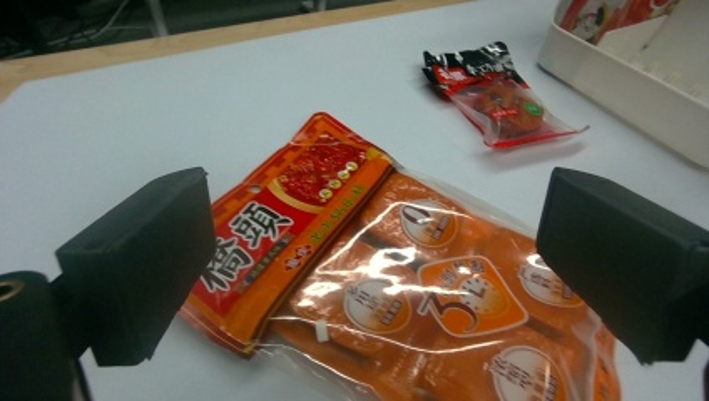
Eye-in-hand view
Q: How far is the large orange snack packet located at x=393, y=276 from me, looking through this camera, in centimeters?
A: Around 20.5 centimeters.
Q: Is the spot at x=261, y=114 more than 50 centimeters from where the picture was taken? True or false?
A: false
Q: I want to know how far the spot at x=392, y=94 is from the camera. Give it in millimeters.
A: The spot at x=392, y=94 sits about 355 millimeters away.
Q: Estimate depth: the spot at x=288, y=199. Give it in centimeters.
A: The depth is 24.8 centimeters.
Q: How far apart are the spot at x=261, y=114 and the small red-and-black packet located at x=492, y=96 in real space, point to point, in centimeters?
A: Roughly 21.1 centimeters in a straight line.
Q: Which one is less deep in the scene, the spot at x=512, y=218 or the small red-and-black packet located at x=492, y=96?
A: The spot at x=512, y=218 sits closer.
